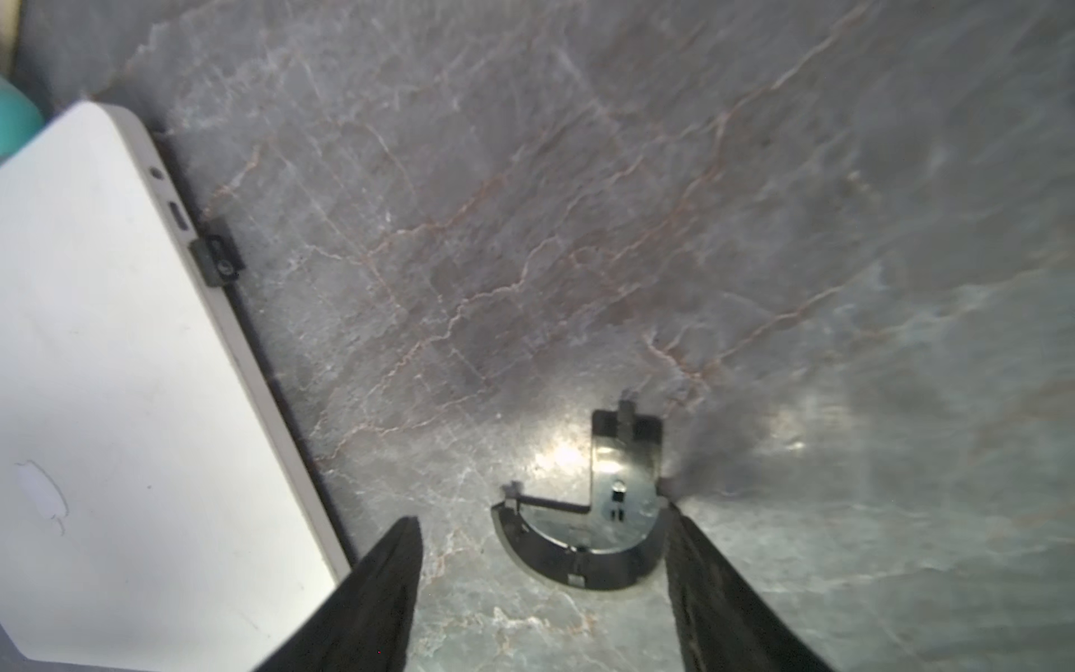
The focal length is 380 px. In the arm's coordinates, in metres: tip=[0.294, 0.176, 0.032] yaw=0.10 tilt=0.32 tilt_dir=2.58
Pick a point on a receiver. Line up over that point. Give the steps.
Receiver: pixel (218, 260)
Going straight down, the gripper lands at: (560, 486)
Offset right in the picture ≈ -0.110 m
Offset up in the picture ≈ 0.061 m
Picture right, in the arm's axes = (cos(yaw), sin(yaw)) = (cos(0.10), sin(0.10)) = (0.995, 0.100)
Picture up, in the arm's axes = (-sin(yaw), cos(yaw)) = (-0.100, 0.995)
Move = offset right × picture right + offset up × picture up = -0.110 × (0.995, 0.100) + 0.061 × (-0.100, 0.995) = (-0.116, 0.050) m
Target = tip + move = (0.294, 0.176) + (-0.116, 0.050) = (0.178, 0.226) m
Distance to move = √((-0.116)² + 0.050²) = 0.126 m
Already lined up (within 0.02 m)? 0.126 ≥ 0.02, so no
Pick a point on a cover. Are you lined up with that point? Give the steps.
Cover: pixel (582, 558)
Going straight down, the gripper lands at: (560, 486)
Offset right in the picture ≈ 0.008 m
Offset up in the picture ≈ -0.023 m
Picture right, in the arm's axes = (cos(yaw), sin(yaw)) = (cos(0.10), sin(0.10)) = (0.995, 0.100)
Picture up, in the arm's axes = (-sin(yaw), cos(yaw)) = (-0.100, 0.995)
Move = offset right × picture right + offset up × picture up = 0.008 × (0.995, 0.100) + (-0.023) × (-0.100, 0.995) = (0.010, -0.022) m
Target = tip + move = (0.294, 0.176) + (0.010, -0.022) = (0.304, 0.154) m
Distance to move = √(0.010² + (-0.022)²) = 0.024 m
Lined up (within 0.02 m)? 0.024 ≥ 0.02, so no
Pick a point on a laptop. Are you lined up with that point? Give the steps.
Laptop: pixel (116, 378)
Going straight down, the gripper lands at: (560, 486)
Offset right in the picture ≈ -0.167 m
Offset up in the picture ≈ 0.019 m
Picture right, in the arm's axes = (cos(yaw), sin(yaw)) = (cos(0.10), sin(0.10)) = (0.995, 0.100)
Picture up, in the arm's axes = (-sin(yaw), cos(yaw)) = (-0.100, 0.995)
Move = offset right × picture right + offset up × picture up = -0.167 × (0.995, 0.100) + 0.019 × (-0.100, 0.995) = (-0.168, 0.002) m
Target = tip + move = (0.294, 0.176) + (-0.168, 0.002) = (0.126, 0.178) m
Distance to move = √((-0.168)² + 0.002²) = 0.168 m
Lined up (within 0.02 m)? 0.168 ≥ 0.02, so no
